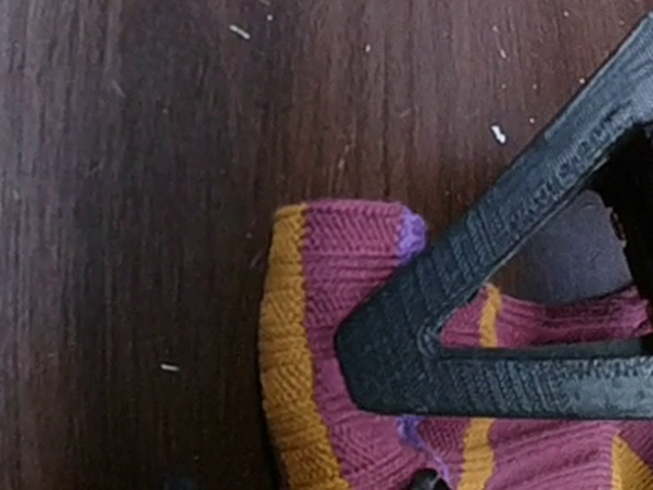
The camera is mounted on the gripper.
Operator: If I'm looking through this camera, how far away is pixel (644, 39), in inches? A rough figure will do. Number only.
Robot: 3
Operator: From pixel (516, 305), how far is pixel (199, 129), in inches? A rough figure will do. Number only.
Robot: 3
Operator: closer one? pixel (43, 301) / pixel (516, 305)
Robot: pixel (43, 301)
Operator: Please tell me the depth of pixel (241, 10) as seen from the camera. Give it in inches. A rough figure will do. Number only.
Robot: 5
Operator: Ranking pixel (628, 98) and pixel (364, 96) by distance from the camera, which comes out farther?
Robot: pixel (364, 96)
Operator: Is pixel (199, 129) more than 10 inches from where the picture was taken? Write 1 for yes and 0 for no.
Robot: 0
